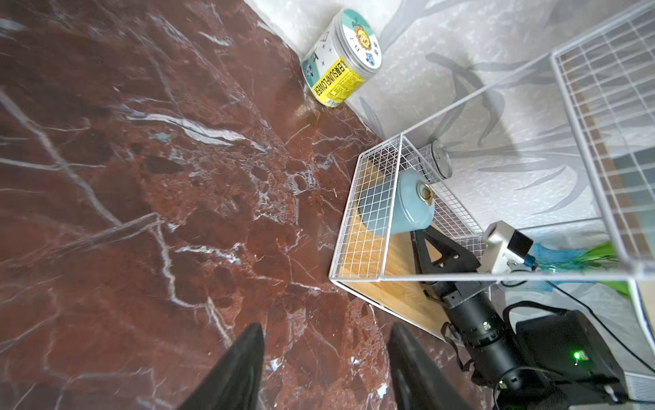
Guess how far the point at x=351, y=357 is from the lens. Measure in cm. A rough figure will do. roughly 29cm
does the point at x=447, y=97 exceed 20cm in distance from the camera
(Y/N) Y
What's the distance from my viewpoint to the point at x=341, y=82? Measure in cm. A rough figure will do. roughly 31cm
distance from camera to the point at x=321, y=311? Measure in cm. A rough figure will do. roughly 27cm
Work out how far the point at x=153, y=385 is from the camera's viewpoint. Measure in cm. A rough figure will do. roughly 17cm
